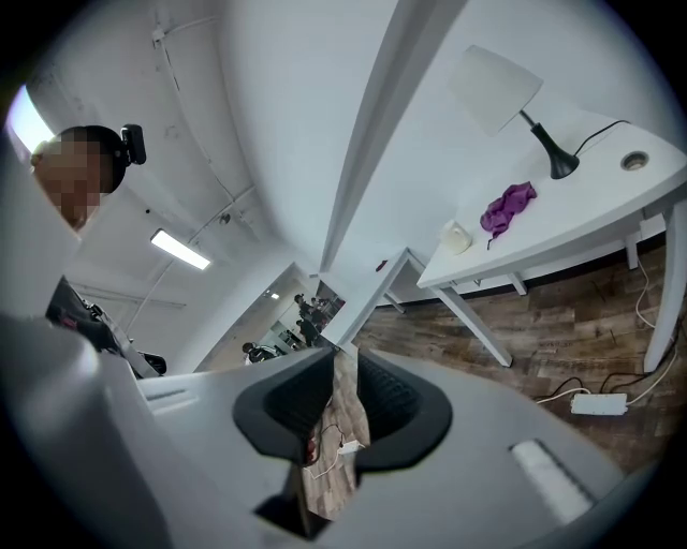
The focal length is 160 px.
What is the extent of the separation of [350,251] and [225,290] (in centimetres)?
286.6

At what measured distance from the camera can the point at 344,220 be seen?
1.685 meters

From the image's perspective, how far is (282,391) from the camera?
0.060 metres

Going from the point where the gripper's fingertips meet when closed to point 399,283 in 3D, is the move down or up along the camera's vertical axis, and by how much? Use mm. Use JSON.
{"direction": "down", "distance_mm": 109}

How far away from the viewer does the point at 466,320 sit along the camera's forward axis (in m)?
0.566

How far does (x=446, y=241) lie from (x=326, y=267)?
9.261 ft

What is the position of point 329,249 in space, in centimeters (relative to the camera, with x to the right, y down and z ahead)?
(-26.1, -30.8, 240.5)

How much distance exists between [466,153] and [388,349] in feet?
6.286

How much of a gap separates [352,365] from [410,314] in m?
1.124

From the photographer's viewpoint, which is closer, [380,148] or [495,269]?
[495,269]

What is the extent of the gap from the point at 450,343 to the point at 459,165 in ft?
3.934

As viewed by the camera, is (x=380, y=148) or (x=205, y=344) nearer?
(x=380, y=148)

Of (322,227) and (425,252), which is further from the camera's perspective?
(322,227)

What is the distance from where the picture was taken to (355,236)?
5.775 ft

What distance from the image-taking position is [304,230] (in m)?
2.221

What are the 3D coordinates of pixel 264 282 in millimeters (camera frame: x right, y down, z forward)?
(-1758, 276, 3255)

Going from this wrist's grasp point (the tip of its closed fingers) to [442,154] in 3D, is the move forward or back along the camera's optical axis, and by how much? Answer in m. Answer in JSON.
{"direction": "forward", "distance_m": 0.532}

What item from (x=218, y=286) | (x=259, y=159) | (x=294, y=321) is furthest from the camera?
(x=294, y=321)

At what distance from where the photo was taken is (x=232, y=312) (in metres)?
2.916

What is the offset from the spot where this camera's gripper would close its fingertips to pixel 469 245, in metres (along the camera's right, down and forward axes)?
(0.394, -0.131, 0.328)

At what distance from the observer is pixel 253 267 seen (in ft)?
10.767

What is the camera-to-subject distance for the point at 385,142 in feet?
2.569

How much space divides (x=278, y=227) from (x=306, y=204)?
1674 mm

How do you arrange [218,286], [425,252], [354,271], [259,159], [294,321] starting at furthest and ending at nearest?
[294,321] > [218,286] > [354,271] > [259,159] > [425,252]

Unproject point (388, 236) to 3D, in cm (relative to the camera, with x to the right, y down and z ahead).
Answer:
(37.2, -29.8, 140.7)

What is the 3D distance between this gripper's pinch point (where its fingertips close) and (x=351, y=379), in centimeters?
223.3

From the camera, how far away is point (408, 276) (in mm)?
1591
